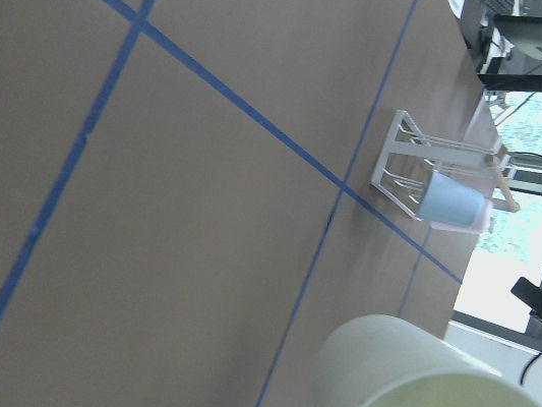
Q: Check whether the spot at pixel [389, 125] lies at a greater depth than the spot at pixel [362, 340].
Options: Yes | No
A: Yes
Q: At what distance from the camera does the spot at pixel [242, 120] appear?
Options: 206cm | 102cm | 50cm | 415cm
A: 50cm
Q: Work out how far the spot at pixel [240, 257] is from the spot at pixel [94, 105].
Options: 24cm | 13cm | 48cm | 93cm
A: 24cm
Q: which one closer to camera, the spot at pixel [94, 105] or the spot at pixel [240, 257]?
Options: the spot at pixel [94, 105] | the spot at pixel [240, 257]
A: the spot at pixel [94, 105]
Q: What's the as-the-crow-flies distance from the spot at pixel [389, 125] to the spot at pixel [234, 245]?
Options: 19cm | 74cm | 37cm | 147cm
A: 37cm
